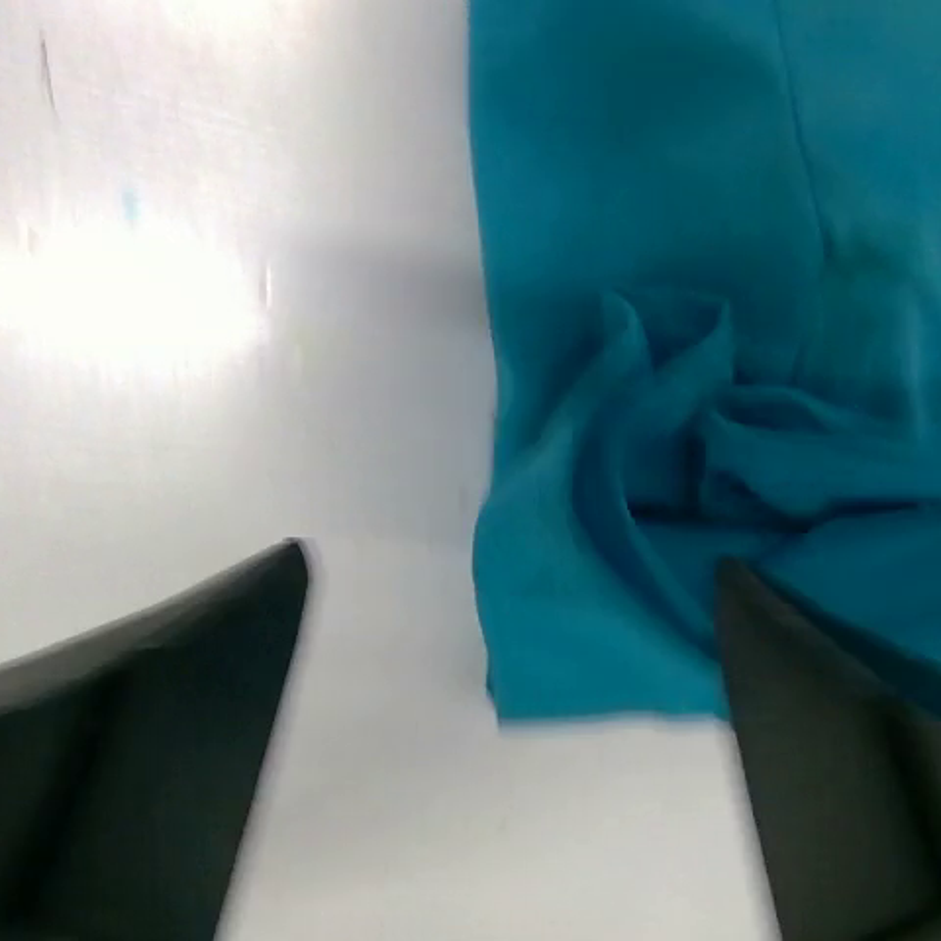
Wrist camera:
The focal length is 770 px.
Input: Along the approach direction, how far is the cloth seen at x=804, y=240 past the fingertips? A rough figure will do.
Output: 12 cm.
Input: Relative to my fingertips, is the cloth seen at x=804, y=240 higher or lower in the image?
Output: Higher.
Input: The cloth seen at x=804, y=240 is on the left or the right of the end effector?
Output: Right.
